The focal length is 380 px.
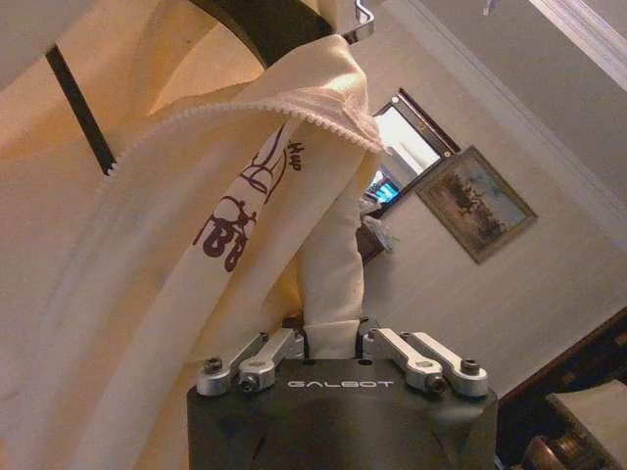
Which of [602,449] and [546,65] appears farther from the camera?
[546,65]

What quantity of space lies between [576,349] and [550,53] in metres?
2.225

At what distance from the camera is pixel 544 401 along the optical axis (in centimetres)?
290.1

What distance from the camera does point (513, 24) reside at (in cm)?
257.5

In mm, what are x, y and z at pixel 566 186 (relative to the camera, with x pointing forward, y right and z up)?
(3156, 2138, 425)

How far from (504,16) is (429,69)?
2.708ft

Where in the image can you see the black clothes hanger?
(265, 23)

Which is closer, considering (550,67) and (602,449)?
(602,449)

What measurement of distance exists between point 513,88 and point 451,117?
521mm

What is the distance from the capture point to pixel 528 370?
319.9 cm

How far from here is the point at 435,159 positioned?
3321mm

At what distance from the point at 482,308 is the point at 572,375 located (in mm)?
792

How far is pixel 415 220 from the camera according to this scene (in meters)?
3.378

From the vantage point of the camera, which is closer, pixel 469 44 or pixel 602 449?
pixel 602 449

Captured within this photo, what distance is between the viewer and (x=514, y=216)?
3.224 m

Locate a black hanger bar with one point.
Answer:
(79, 109)

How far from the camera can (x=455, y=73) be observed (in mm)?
3332

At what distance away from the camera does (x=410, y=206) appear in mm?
3389

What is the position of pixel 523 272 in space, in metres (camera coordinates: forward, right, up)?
(3.213, 1.809, -0.296)
